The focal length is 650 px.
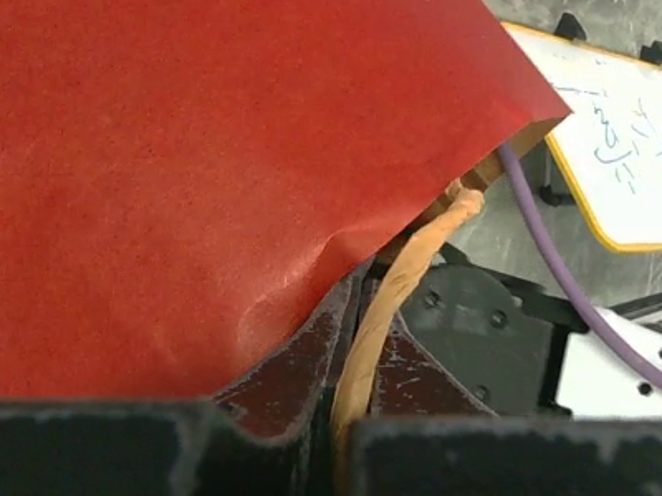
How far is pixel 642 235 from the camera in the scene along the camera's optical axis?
1.447 ft

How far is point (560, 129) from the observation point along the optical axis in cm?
46.3

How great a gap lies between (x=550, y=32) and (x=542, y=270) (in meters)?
0.22

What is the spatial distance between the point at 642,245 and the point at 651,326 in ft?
0.96

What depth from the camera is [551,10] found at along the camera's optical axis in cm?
57.1

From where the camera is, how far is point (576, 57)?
54.0 cm

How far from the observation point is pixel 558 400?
0.29 m

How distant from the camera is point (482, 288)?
0.22m

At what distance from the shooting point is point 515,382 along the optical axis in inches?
8.96

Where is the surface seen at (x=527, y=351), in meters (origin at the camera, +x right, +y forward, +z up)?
(0.070, 0.229, -0.037)

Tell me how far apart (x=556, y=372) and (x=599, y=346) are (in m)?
0.02

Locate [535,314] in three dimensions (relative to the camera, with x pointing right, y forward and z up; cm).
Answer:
(9.7, 30.1, -3.2)

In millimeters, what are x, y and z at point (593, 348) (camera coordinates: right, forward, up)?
(119, 287, -46)

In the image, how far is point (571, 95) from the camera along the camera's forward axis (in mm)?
499

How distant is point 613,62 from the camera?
22.58 inches
